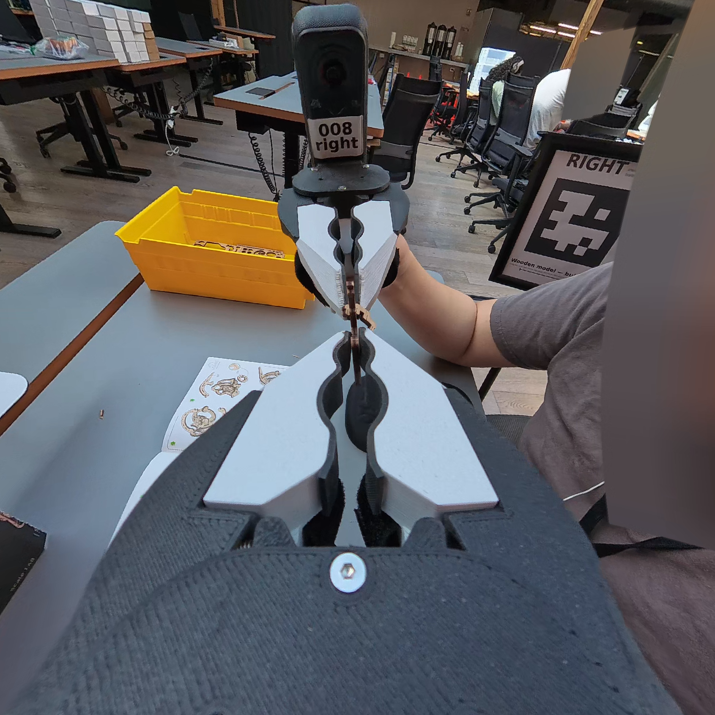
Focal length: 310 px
Q: Quick sanity check: the spot at (20, 260) more than 40 in out from the camera?
[A] Yes
[B] No
A: A
Q: Give me the depth of the spot at (450, 164).
[A] 126.9 in
[B] 181.8 in
A: B
Q: i need the depth for the spot at (155, 510)
[A] 5.4 in
[B] 11.9 in
[C] 2.5 in
[D] 26.0 in
A: C
Q: The spot at (132, 465) — depth?
[A] 12.9 in
[B] 28.3 in
A: A
